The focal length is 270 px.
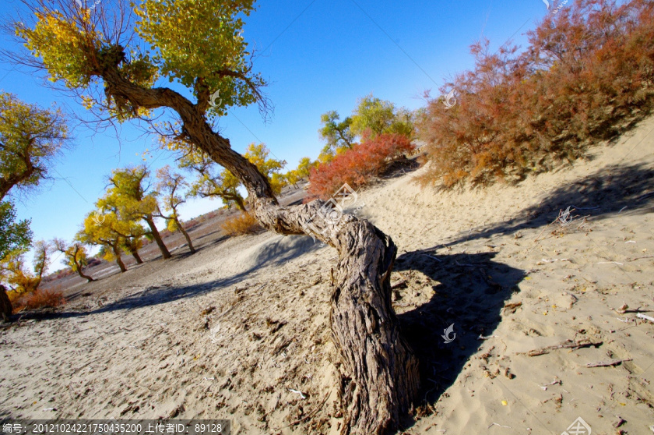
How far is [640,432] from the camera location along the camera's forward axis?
1596 mm

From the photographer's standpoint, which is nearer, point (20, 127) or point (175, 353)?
point (175, 353)

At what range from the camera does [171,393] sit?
3336 millimetres

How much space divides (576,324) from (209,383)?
3942 millimetres

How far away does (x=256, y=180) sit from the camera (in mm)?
5498

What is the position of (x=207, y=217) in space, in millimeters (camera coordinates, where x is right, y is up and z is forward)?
(-26814, -50, 61228)

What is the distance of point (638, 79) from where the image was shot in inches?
252

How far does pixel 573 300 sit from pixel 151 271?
20.0m

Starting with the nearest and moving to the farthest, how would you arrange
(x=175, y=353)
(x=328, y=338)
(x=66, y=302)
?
(x=328, y=338)
(x=175, y=353)
(x=66, y=302)

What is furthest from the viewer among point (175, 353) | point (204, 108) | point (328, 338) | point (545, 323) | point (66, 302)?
point (66, 302)

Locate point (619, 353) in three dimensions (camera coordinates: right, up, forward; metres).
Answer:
(2.33, -1.08, 2.10)

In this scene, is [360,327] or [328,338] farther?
[328,338]

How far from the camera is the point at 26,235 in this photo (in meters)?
10.4

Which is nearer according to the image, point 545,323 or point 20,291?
point 545,323

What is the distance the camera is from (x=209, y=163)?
6.30m

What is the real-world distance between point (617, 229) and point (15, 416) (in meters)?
9.08

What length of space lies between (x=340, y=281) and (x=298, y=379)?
1.13m

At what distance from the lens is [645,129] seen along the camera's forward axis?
634 centimetres

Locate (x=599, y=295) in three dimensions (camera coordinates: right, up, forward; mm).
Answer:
(2846, -806, 2747)

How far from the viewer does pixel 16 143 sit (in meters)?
8.95

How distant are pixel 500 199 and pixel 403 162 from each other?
10168 millimetres

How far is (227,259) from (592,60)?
14.4m

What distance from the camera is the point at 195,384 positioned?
3372mm
